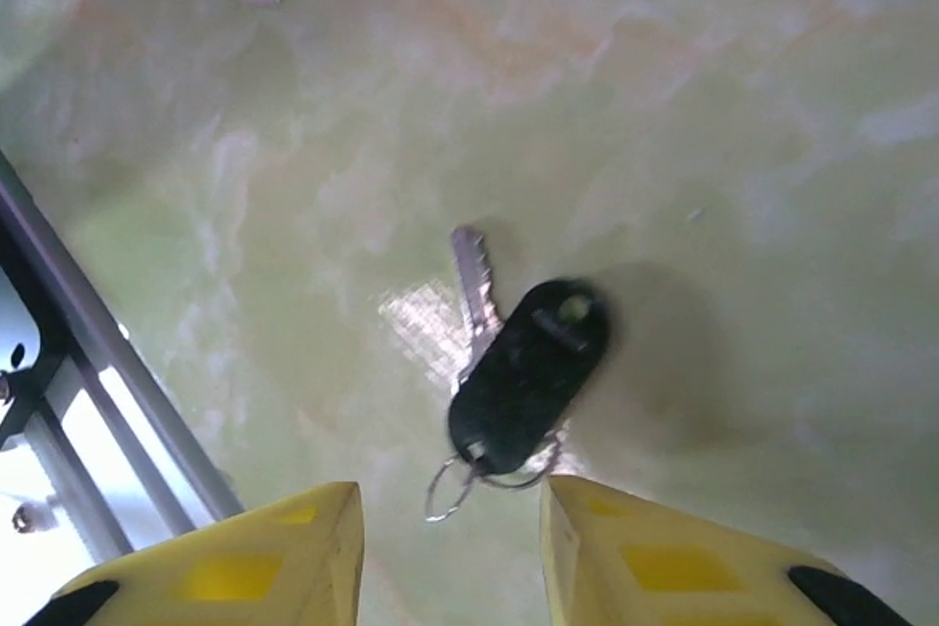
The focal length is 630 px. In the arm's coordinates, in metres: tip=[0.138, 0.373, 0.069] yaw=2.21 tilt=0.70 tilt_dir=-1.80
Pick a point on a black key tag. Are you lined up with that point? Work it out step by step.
Black key tag: pixel (508, 408)
Where the gripper would land if lowered vertically: (568, 439)
Offset right in the picture ≈ -0.011 m
Offset up in the picture ≈ 0.007 m
Picture right, in the arm's axes = (cos(yaw), sin(yaw)) = (cos(2.21), sin(2.21)) = (-0.597, 0.803)
Picture up, in the arm's axes = (-sin(yaw), cos(yaw)) = (-0.803, -0.597)
Move = offset right · picture right + offset up · picture up = -0.011 · (-0.597, 0.803) + 0.007 · (-0.803, -0.597) = (0.001, -0.013) m
Goal = tip + move = (0.138, 0.373) + (0.001, -0.013) = (0.139, 0.360) m
Length of the move = √(0.001² + (-0.013)²) = 0.013 m
Lined up (within 0.02 m)? 0.013 < 0.02, so yes
